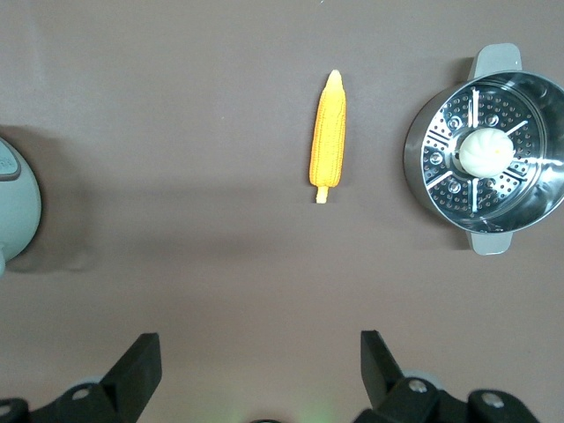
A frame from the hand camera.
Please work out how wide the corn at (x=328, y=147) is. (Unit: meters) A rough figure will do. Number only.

0.05

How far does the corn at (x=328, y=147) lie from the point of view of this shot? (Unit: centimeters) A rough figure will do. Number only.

52

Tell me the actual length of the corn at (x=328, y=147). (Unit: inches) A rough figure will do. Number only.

8

